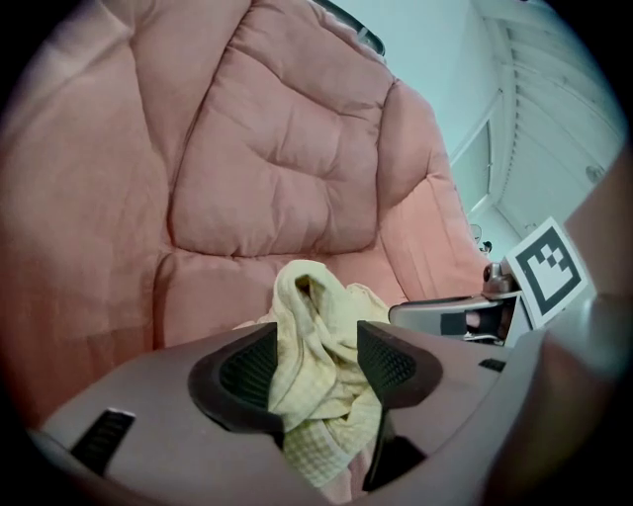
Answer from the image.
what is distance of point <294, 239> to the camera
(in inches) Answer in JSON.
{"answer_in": 9.3}
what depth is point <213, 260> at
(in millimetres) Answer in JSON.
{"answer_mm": 163}
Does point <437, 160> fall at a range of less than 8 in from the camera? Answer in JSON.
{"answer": false}
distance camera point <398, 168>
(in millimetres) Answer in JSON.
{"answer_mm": 286}
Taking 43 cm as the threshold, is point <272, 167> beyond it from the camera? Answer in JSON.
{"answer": false}
